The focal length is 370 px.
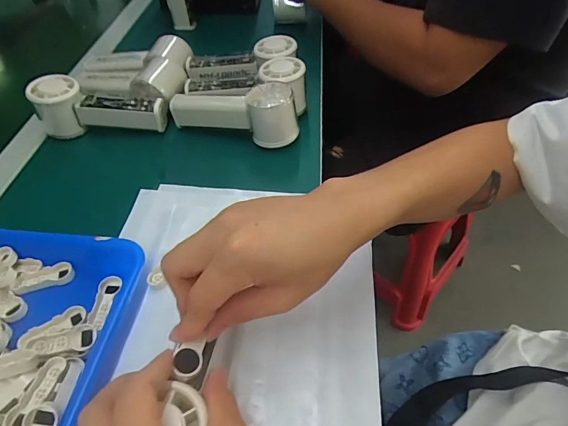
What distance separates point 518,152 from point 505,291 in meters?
1.053

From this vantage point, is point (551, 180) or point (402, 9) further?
point (402, 9)

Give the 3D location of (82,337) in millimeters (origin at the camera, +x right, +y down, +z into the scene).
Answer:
(-155, 96, 288)

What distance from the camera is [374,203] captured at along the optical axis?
0.828ft

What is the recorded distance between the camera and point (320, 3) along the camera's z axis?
22.76 inches

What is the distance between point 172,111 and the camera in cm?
45.8

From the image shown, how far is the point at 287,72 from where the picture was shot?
44.4cm

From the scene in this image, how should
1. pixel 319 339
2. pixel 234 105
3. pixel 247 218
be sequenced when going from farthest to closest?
pixel 234 105, pixel 319 339, pixel 247 218

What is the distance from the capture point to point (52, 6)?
119.6cm

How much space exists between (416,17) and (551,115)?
0.879 feet

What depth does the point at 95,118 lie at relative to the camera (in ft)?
1.507

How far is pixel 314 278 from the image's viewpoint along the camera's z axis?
0.224m

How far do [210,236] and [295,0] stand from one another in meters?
0.556

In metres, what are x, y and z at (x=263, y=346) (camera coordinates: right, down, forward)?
(-0.016, 0.103, 0.289)

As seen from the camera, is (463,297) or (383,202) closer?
(383,202)

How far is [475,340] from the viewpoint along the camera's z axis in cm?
43.1

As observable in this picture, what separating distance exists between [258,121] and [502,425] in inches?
14.94

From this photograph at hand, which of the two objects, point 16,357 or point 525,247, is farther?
point 525,247

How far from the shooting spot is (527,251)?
1126 millimetres

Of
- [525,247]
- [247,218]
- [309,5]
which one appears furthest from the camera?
[525,247]

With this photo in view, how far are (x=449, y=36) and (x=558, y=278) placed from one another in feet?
3.348

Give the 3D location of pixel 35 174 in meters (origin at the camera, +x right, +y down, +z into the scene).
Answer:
(-0.322, -0.050, 0.484)

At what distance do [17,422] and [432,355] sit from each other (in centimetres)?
38.7
